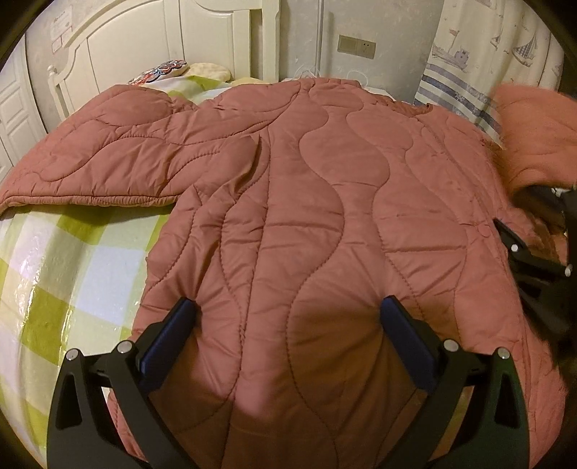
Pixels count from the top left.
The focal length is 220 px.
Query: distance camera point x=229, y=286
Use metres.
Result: 0.102 metres.
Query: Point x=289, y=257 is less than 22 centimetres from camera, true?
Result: yes
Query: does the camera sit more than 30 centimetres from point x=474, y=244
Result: no
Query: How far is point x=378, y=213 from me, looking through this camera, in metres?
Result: Somewhere near 0.129 metres.
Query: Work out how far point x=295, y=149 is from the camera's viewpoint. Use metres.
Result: Its depth is about 0.166 metres.
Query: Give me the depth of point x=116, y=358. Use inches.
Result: Approximately 2.1 inches.
